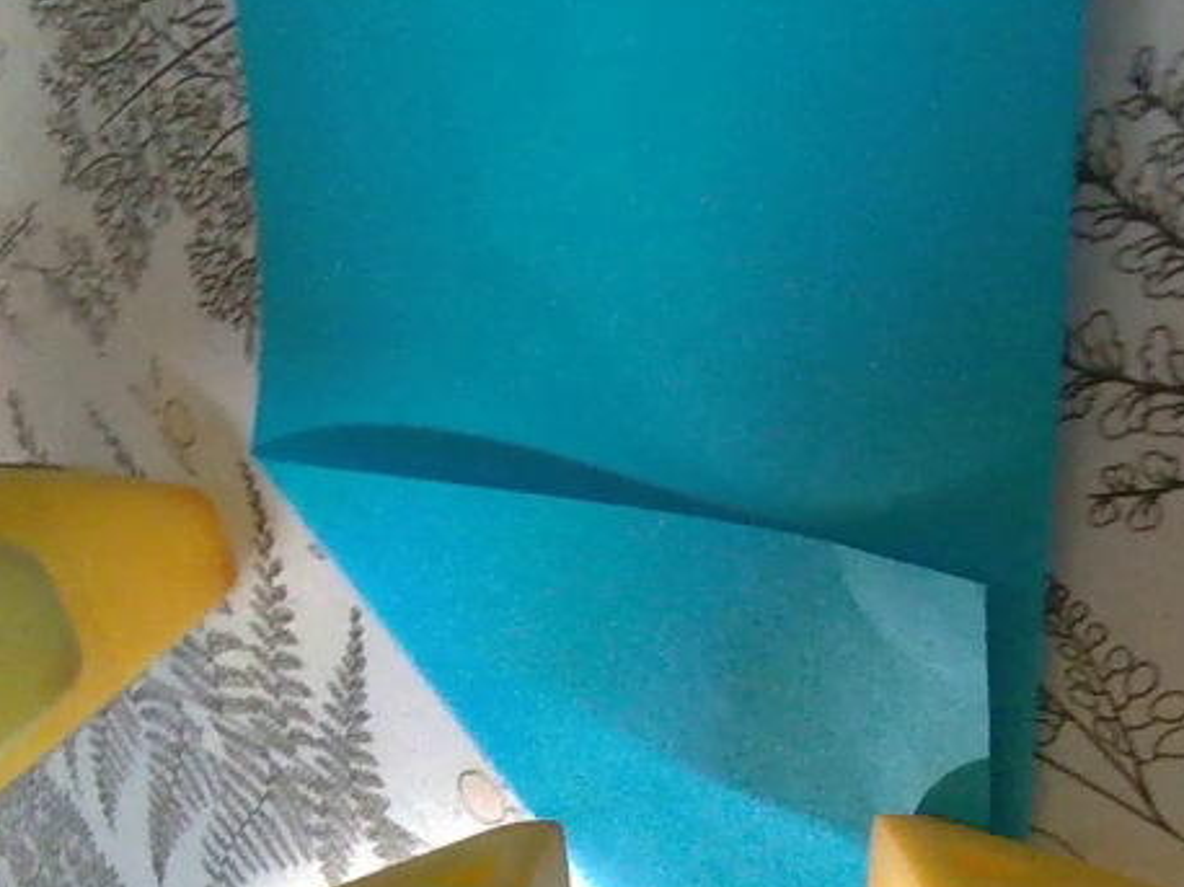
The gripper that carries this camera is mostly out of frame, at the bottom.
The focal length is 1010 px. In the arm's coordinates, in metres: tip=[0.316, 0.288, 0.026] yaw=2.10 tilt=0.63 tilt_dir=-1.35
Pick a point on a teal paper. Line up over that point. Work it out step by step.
Teal paper: at (709, 691)
Spot straight below the gripper: (783, 809)
Error right in the picture ~ -0.009 m
Error up in the picture ~ 0.011 m
Picture right, in the arm's axes = (cos(yaw), sin(yaw)) = (cos(2.10), sin(2.10)) = (-0.505, 0.863)
Picture up, in the arm's axes = (-sin(yaw), cos(yaw)) = (-0.863, -0.505)
Move = error right * picture right + error up * picture up = -0.009 * (-0.505, 0.863) + 0.011 * (-0.863, -0.505) = (-0.005, -0.013) m
New position = tip + move = (0.316, 0.288) + (-0.005, -0.013) = (0.311, 0.275) m
Distance to move = sqrt((-0.005)**2 + (-0.013)**2) = 0.014 m
Lined up already (within 0.02 m)? 0.014 < 0.02, so yes
